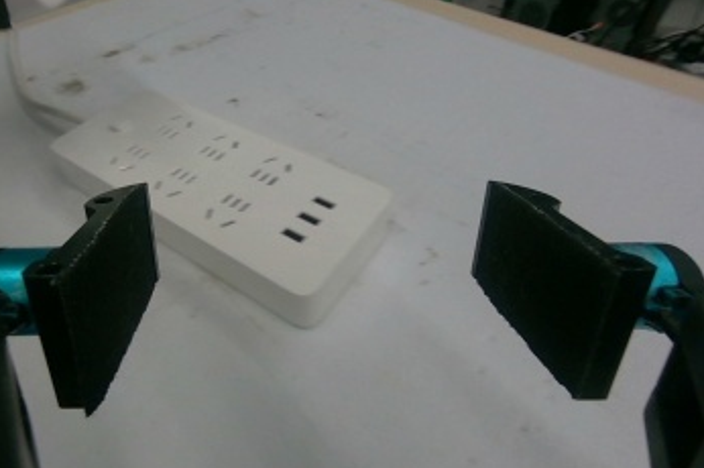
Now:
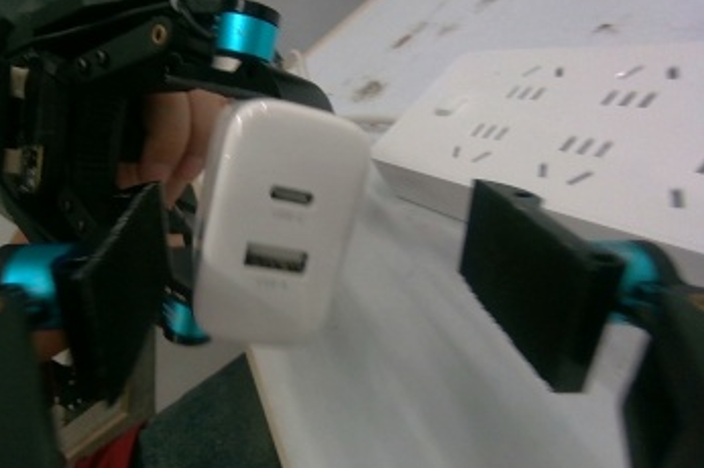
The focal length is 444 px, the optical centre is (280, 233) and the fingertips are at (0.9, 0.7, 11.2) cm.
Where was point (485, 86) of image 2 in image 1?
[147, 119]
